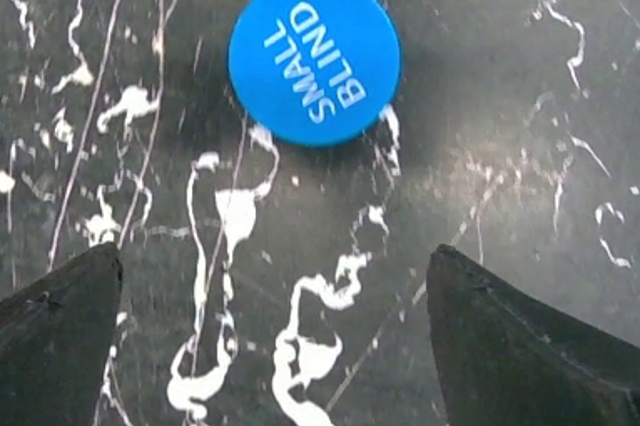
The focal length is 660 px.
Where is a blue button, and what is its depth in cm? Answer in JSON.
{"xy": [314, 54], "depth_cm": 19.1}
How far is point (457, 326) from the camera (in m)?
0.12
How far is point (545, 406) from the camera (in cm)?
8.2
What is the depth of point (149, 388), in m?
0.25
